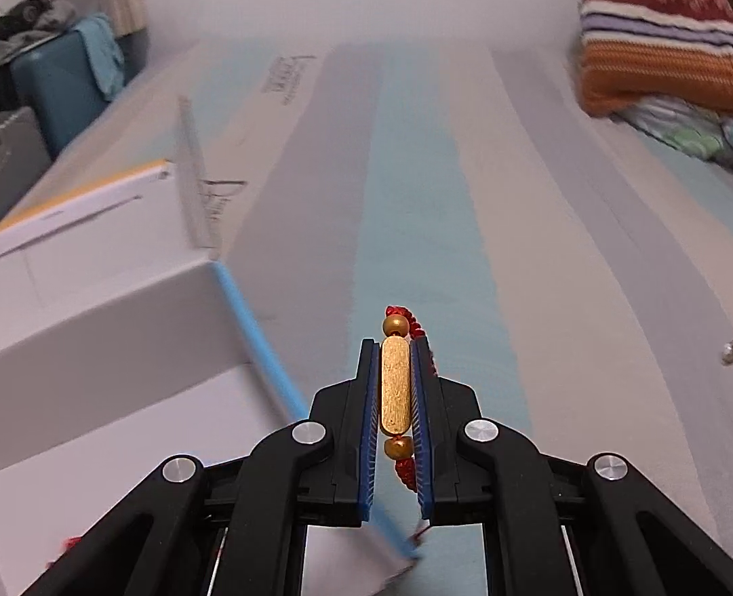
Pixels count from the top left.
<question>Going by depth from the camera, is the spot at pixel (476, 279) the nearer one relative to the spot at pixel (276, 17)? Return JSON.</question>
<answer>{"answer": true}</answer>
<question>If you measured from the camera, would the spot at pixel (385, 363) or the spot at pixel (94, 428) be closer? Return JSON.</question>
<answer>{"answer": "spot at pixel (385, 363)"}</answer>
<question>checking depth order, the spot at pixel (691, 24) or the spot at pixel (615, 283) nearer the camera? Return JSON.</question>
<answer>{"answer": "spot at pixel (615, 283)"}</answer>
